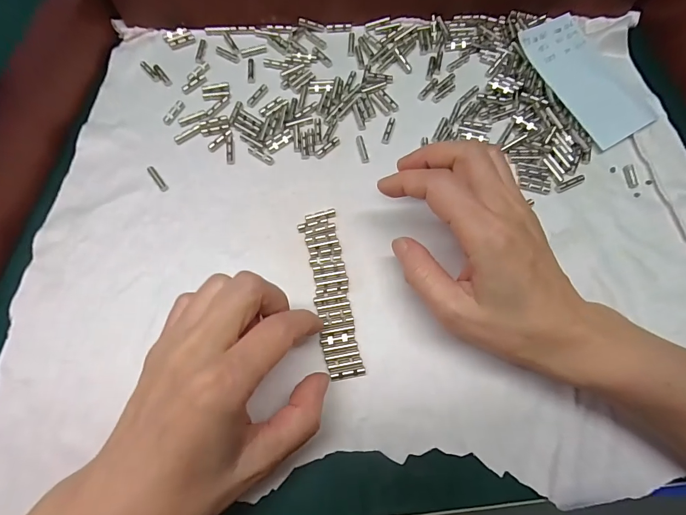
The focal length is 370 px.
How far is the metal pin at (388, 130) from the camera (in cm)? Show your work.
Endpoints: (393, 117), (384, 144)
Physical size ≈ 2.0 cm
Size in the image = √((393 - 384)² + (144 - 117)²) = 28 px
Depth = focal length · physical size / size in the image = 370 · 2.0 / 28 = 26.4 cm
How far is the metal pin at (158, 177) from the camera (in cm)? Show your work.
Endpoints: (148, 166), (166, 191)
Physical size ≈ 2.1 cm
Size in the image = √((166 - 148)² + (191 - 166)²) = 31 px
Depth = focal length · physical size / size in the image = 370 · 2.1 / 31 = 25.1 cm
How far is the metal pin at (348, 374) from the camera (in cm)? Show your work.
Endpoints: (330, 376), (365, 372)
Physical size ≈ 2.0 cm
Size in the image = √((365 - 330)² + (376 - 372)²) = 35 px
Depth = focal length · physical size / size in the image = 370 · 2.0 / 35 = 21.1 cm
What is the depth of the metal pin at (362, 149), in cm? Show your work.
Endpoints: (358, 135), (366, 163)
Physical size ≈ 2.0 cm
Size in the image = √((366 - 358)² + (163 - 135)²) = 29 px
Depth = focal length · physical size / size in the image = 370 · 2.0 / 29 = 25.5 cm
